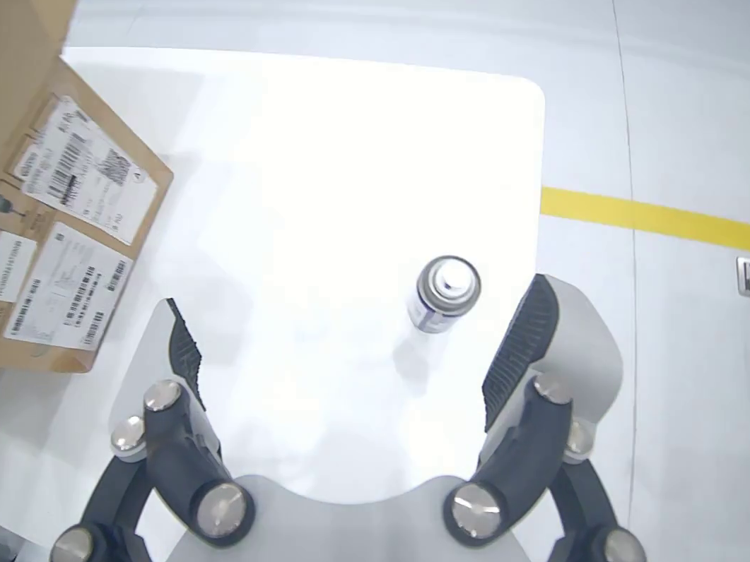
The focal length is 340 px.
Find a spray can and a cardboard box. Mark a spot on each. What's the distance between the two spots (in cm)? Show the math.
Spray can: at (449, 285), depth: about 22.7 cm
Cardboard box: at (44, 197), depth: about 25.4 cm
Offset across the image: about 31.4 cm
Depth offset = 25.4 - 22.7 = 2.7 cm
Distance = sqrt(offset across the image^2 + depth offset^2) = sqrt(31.4^2 + 2.7^2) = 31.5 cm
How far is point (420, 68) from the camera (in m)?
0.407
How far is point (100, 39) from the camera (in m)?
1.434
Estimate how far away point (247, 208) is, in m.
0.367
